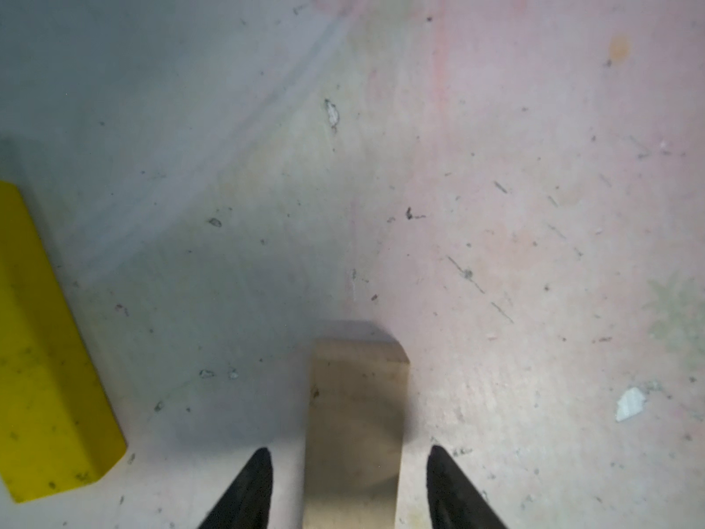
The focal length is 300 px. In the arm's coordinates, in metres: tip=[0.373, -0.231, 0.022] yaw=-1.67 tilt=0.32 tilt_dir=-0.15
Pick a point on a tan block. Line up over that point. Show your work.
Tan block: at (355, 413)
Spot straight below the gripper: (349, 451)
Offset right in the picture: about 0.001 m
Offset up in the picture: about 0.017 m
Picture right, in the arm's axes = (cos(yaw), sin(yaw)) = (cos(-1.67), sin(-1.67)) = (-0.099, -0.995)
Picture up, in the arm's axes = (-sin(yaw), cos(yaw)) = (0.995, -0.099)
Move = offset right * picture right + offset up * picture up = 0.001 * (-0.099, -0.995) + 0.017 * (0.995, -0.099) = (0.017, -0.003) m
New position = tip + move = (0.373, -0.231) + (0.017, -0.003) = (0.390, -0.234) m
Distance to move = sqrt(0.017^2 + (-0.003)^2) = 0.017 m
Lined up to begin with (within 0.02 m)? 0.017 < 0.02, so yes
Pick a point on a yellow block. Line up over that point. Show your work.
Yellow block: at (13, 338)
Spot straight below the gripper: (349, 451)
Offset right in the picture: about -0.095 m
Offset up in the picture: about 0.038 m
Picture right, in the arm's axes = (cos(yaw), sin(yaw)) = (cos(-1.67), sin(-1.67)) = (-0.099, -0.995)
Picture up, in the arm's axes = (-sin(yaw), cos(yaw)) = (0.995, -0.099)
Move = offset right * picture right + offset up * picture up = -0.095 * (-0.099, -0.995) + 0.038 * (0.995, -0.099) = (0.047, 0.091) m
New position = tip + move = (0.373, -0.231) + (0.047, 0.091) = (0.420, -0.140) m
Distance to move = sqrt(0.047^2 + 0.091^2) = 0.102 m
Lined up to begin with (within 0.02 m)? 0.102 >= 0.02, so no
